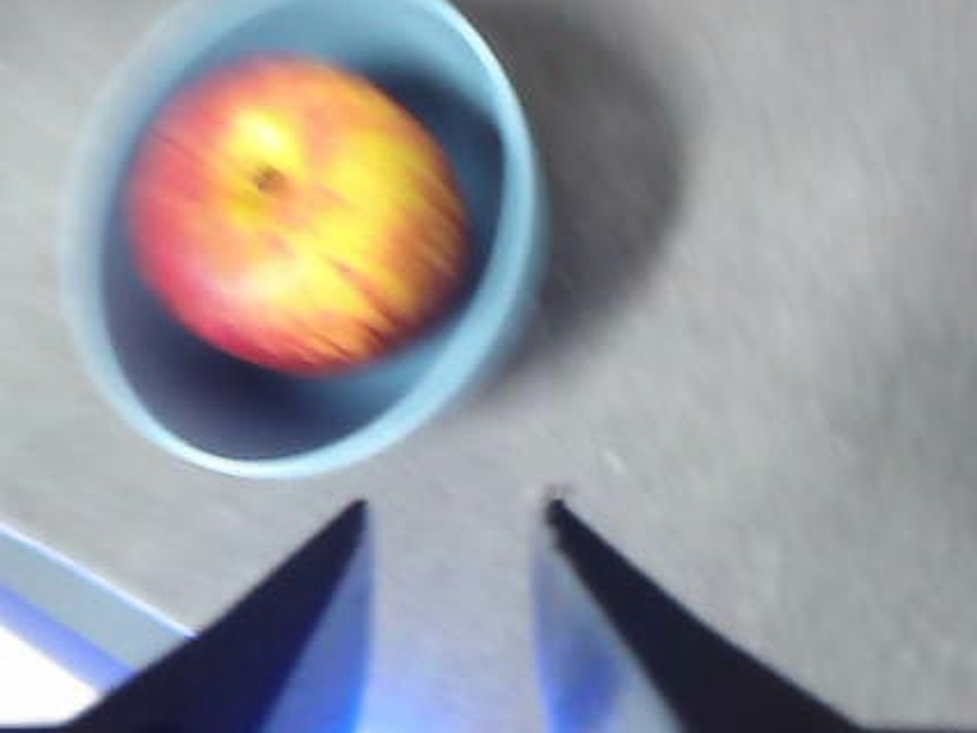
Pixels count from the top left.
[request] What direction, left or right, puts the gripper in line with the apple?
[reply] Left
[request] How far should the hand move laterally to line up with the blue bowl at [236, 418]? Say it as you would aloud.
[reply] Six centimetres left
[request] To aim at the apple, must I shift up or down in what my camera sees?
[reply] Up
